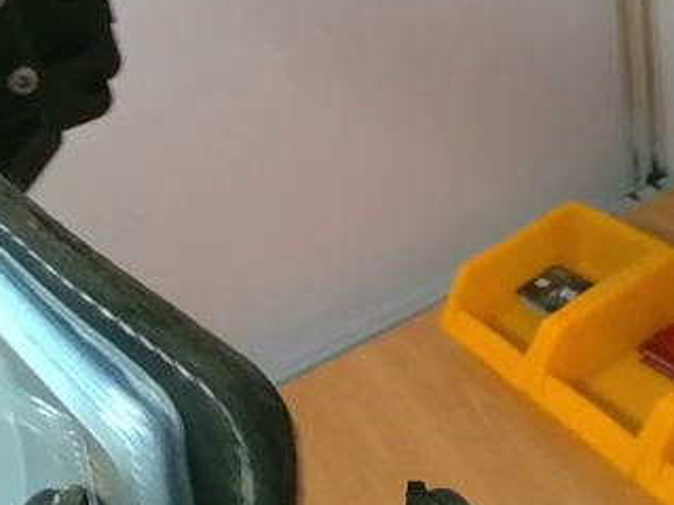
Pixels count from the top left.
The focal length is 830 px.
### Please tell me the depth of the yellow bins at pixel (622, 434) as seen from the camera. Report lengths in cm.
66.5 centimeters.

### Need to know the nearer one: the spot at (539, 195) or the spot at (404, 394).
The spot at (404, 394).

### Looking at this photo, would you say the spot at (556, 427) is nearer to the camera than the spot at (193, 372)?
No.

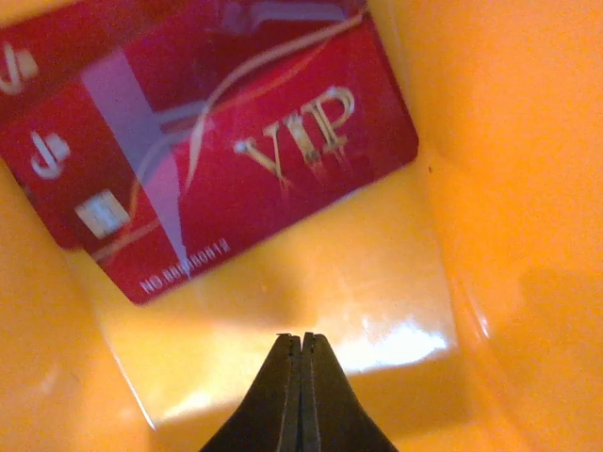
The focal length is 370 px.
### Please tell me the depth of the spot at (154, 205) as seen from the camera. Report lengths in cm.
9.3 centimeters.

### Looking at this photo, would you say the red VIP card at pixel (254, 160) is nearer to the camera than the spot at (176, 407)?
Yes.

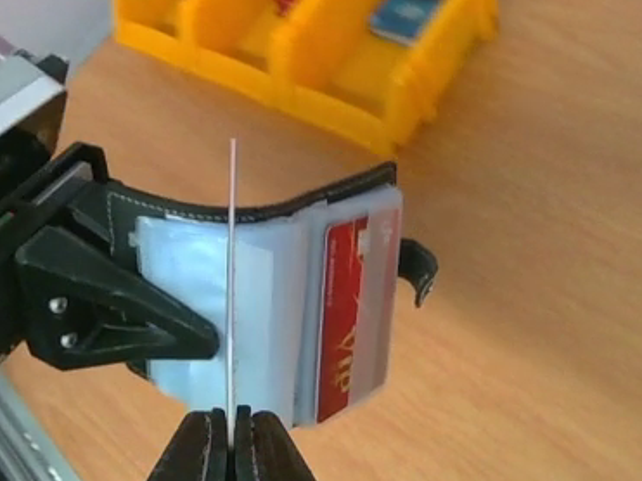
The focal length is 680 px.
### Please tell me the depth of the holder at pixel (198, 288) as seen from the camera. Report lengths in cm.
24.6 centimeters.

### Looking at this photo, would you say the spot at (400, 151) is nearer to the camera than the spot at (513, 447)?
No.

